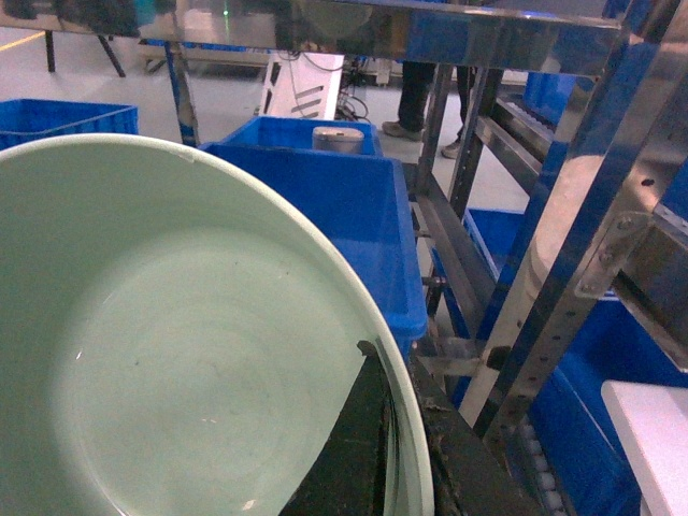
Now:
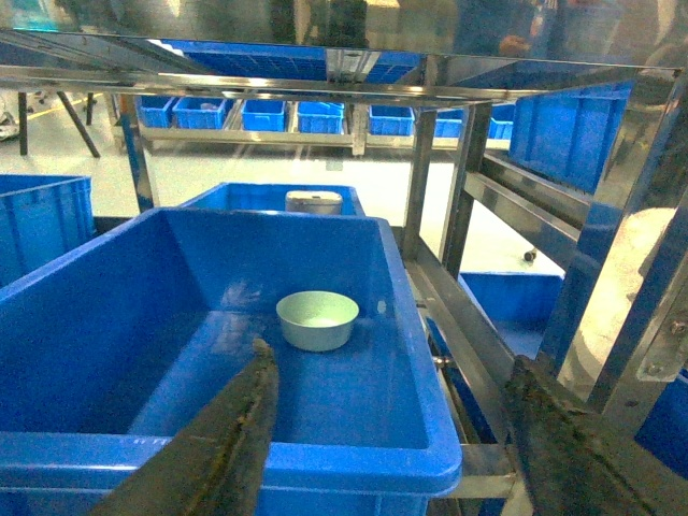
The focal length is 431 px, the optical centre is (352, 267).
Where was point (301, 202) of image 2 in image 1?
[326, 138]
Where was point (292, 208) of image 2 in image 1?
[319, 143]
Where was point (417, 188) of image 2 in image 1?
[434, 126]
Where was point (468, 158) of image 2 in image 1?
[481, 103]
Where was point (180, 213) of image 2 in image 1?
[228, 148]
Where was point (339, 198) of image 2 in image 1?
[360, 135]
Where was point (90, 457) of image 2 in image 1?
hidden
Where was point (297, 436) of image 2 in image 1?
hidden
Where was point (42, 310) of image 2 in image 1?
hidden
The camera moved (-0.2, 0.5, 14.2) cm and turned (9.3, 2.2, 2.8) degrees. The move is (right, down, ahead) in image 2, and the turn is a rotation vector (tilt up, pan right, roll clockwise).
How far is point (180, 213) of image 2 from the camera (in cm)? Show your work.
In image 1: (228, 148)
Lens distortion: small
Without the rotation = (228, 148) rotated by (-9.3, -2.2, -2.8) degrees = (210, 226)
Parallax in x = 210 - 180 = 30 px
Pixels from centre = 210 - 352 = -142 px
Depth = (focal length × move right - pixels from centre × move ahead) / parallax = (431 × (-0.2) - (-142) × 14.2) / 30 = (-86.2 - (-2016.4)) / 30 = 1930.2 / 30 = 64.3 cm
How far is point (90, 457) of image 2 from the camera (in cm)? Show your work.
In image 1: hidden, so can't triangulate
Depth by eye ≈ 20.3 cm
